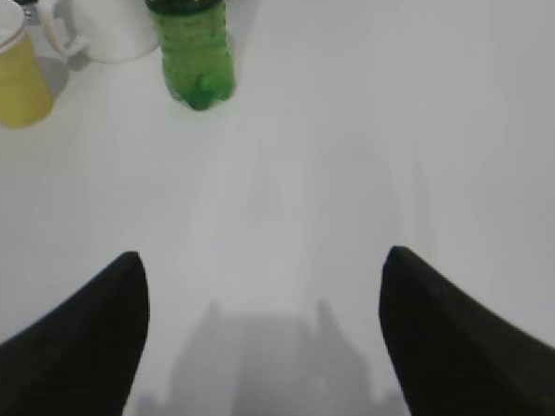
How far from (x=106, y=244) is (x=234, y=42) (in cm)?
21.4

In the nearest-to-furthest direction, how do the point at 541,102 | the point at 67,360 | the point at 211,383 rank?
the point at 67,360 < the point at 211,383 < the point at 541,102

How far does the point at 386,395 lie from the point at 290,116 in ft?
0.662

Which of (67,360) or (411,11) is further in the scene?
(411,11)

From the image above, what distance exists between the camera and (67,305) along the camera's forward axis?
91 mm

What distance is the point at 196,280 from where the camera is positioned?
271mm

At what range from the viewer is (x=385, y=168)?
315 mm

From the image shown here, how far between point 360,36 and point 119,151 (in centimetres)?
22.7

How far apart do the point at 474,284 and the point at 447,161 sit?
0.297ft

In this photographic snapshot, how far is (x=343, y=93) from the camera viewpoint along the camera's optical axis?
35.8 centimetres

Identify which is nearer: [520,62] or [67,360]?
[67,360]

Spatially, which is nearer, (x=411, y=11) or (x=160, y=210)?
(x=160, y=210)

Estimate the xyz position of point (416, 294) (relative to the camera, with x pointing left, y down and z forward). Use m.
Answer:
(-0.029, 0.018, 0.097)

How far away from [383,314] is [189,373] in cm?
15.4

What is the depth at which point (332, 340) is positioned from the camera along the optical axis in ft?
0.822

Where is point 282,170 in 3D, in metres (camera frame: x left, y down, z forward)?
(-0.003, -0.026, 0.316)

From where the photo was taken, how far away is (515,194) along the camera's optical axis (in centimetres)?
30.0

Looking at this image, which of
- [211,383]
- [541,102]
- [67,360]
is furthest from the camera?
[541,102]

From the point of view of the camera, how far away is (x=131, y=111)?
350 mm

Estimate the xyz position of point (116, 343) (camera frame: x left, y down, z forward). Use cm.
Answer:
(3.4, 2.9, 9.9)

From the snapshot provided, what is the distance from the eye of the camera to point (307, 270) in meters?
0.274

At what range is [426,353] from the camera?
0.309ft

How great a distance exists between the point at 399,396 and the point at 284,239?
107mm
